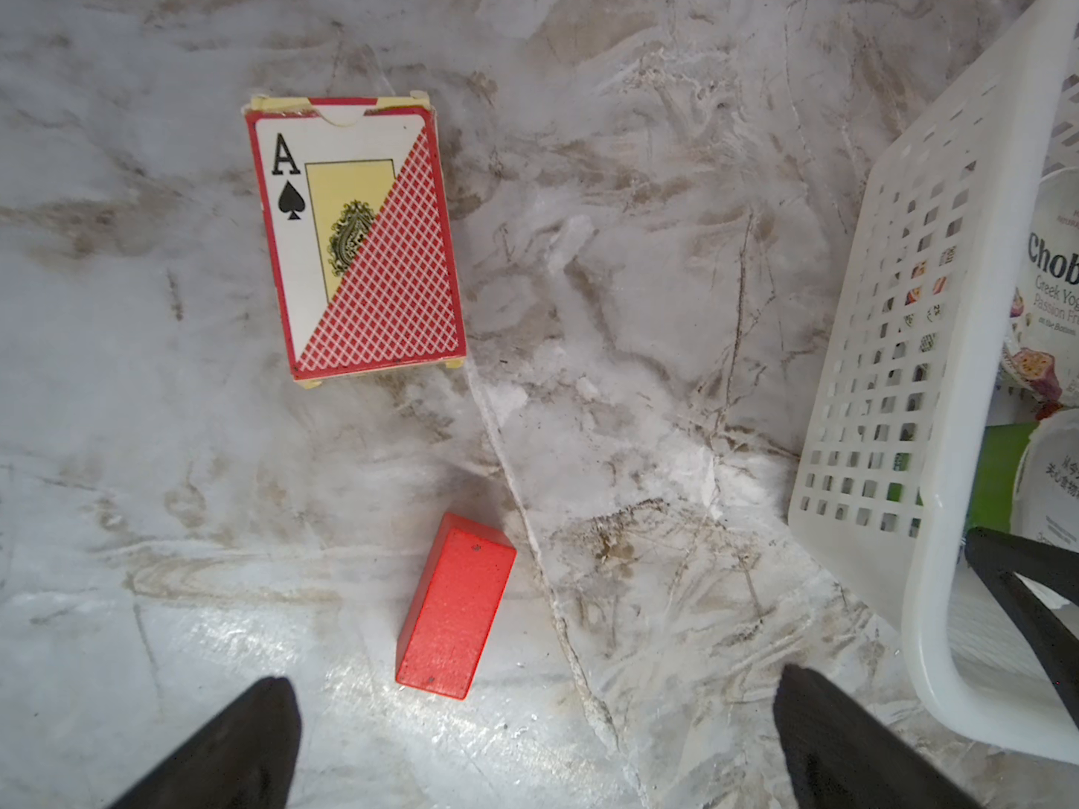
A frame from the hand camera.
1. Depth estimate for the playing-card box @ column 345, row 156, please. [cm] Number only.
18.2
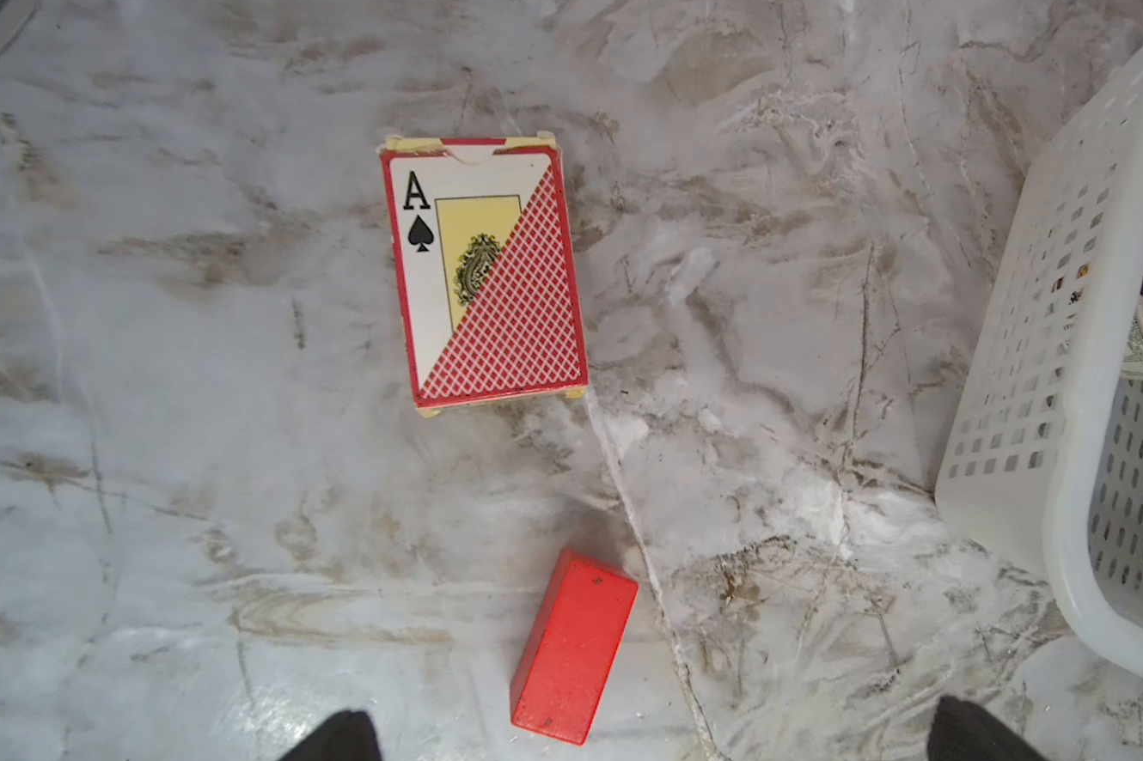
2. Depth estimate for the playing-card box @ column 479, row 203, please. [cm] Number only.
21.6
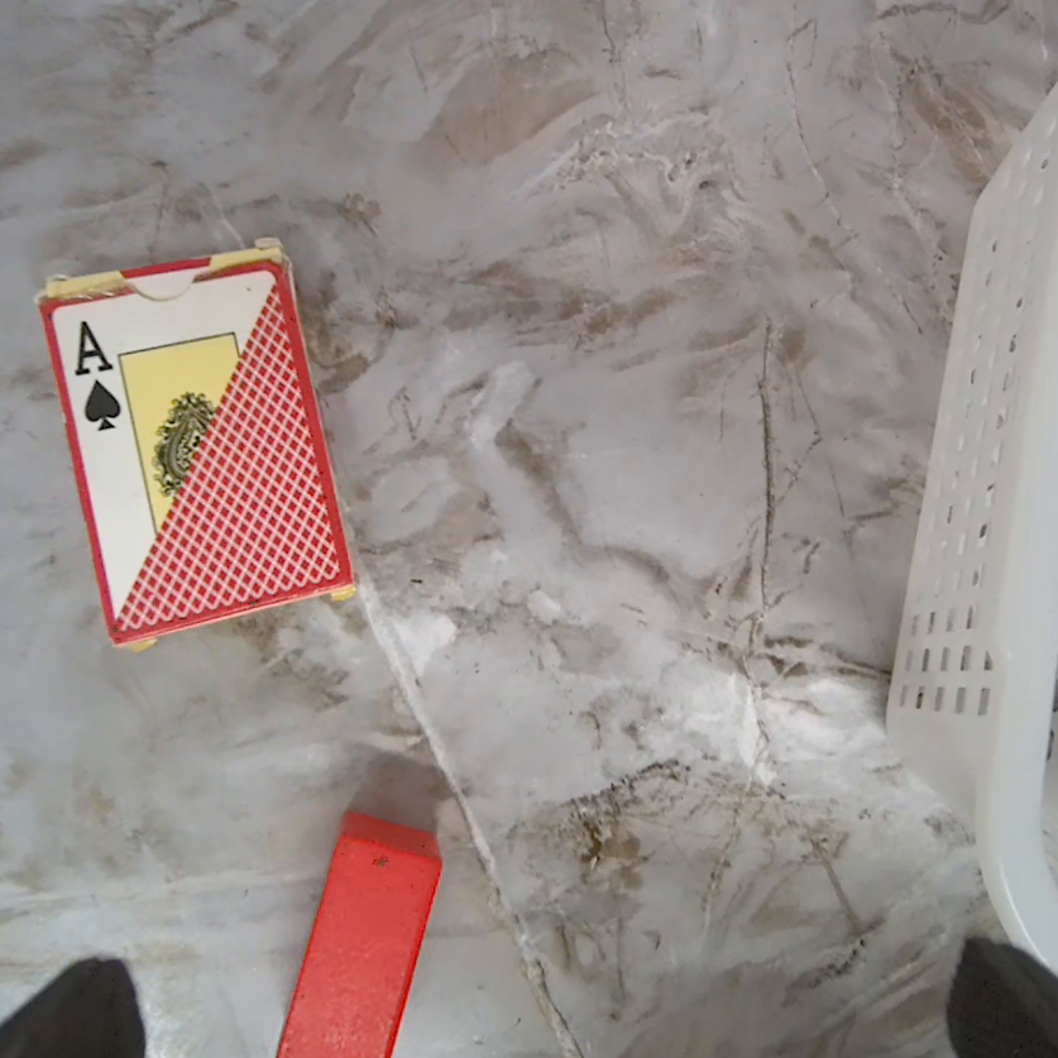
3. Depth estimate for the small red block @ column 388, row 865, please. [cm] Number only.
21.9
